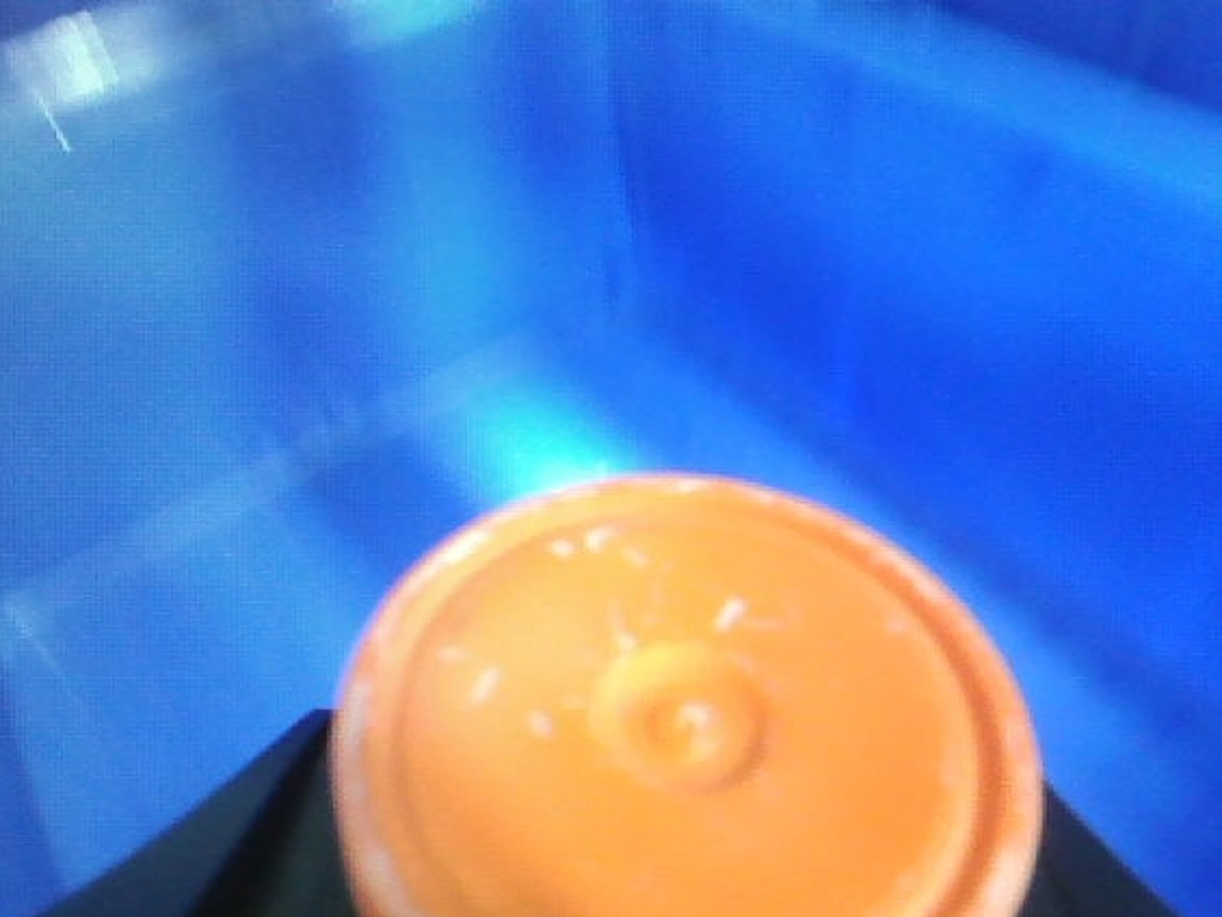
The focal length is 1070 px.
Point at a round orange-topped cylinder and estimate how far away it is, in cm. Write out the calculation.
Location: (686, 766)
Edges: (334, 755), (1034, 755)
Size in pixels = 1034 - 334 = 700 px
True size: about 5.0 cm
Depth = focal length * true size / size in pixels = 1070 * 5.0 / 700 = 7.6 cm
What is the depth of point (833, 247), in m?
0.348
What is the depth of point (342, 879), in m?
0.083
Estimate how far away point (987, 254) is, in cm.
29.2
